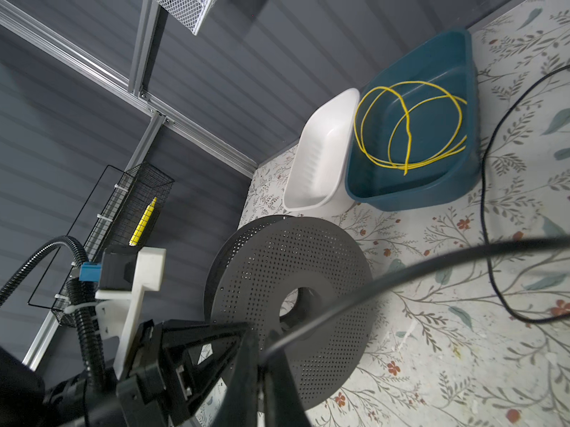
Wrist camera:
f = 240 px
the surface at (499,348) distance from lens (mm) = 246
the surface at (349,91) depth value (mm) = 478
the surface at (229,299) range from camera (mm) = 229
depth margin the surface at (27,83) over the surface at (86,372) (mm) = 383
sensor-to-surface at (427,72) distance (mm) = 410
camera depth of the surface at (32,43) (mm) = 575
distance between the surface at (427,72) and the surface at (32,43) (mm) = 953
